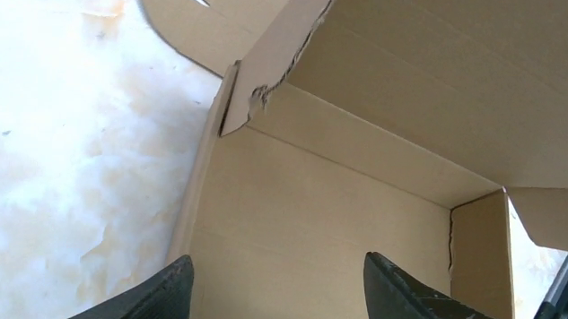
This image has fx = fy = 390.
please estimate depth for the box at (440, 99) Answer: 23 centimeters
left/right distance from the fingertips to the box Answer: right by 9 centimeters
